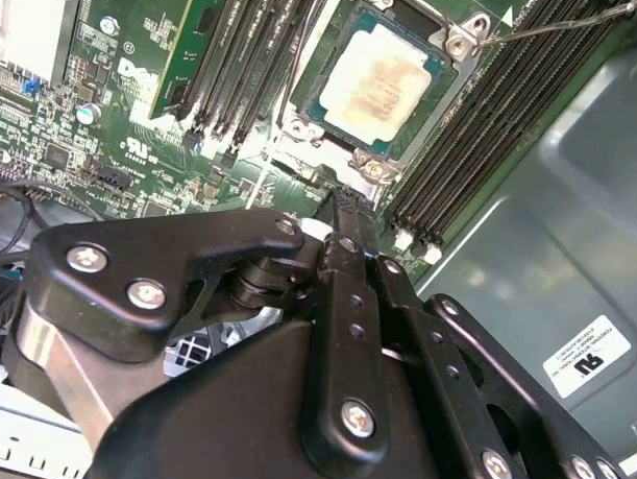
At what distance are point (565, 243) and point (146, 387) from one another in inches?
6.87

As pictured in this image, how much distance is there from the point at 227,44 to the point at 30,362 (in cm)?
16.3

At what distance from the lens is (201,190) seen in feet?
0.764

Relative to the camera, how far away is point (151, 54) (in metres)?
0.195

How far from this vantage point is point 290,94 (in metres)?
0.203

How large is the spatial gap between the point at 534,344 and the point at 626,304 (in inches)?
1.49

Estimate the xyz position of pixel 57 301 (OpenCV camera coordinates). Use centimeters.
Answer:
(-4.0, 1.0, 6.3)

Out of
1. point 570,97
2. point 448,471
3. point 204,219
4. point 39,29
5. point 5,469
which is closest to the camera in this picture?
point 448,471

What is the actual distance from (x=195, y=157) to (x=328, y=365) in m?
0.180

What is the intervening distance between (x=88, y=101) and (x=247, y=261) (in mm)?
155

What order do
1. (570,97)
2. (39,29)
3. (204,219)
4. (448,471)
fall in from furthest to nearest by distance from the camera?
(570,97) > (39,29) > (204,219) > (448,471)

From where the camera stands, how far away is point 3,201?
244mm

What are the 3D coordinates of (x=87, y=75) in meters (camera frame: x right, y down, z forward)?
(-0.113, -0.080, 0.200)

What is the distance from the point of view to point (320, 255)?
12.0 cm

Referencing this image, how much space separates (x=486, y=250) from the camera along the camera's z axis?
221mm

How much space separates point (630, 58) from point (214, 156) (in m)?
0.199

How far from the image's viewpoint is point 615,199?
16.4 cm

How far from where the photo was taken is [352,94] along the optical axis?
0.197m

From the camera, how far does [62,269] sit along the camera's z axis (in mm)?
63

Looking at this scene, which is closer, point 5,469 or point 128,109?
point 128,109

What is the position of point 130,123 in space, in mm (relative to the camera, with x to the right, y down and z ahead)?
(-97, -60, 212)

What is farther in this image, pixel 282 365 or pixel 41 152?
pixel 41 152

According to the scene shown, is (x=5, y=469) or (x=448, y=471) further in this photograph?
(x=5, y=469)
